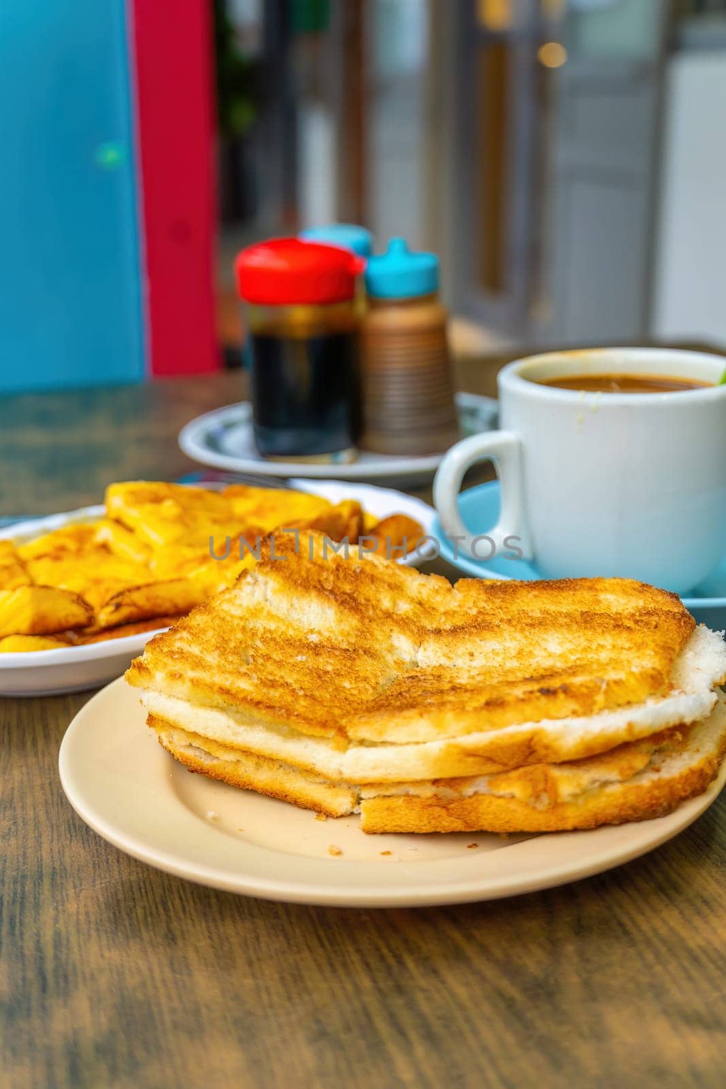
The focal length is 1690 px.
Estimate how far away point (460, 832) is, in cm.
47.7
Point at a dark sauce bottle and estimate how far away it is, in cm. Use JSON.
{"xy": [305, 354], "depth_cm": 73.2}
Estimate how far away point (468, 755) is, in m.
0.464
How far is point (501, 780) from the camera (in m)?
0.465
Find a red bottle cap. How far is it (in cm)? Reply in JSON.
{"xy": [296, 272], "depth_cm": 72.2}
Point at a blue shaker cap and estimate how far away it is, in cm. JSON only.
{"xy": [402, 272], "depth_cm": 74.0}
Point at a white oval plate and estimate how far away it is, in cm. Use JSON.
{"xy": [244, 457], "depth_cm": 75.0}
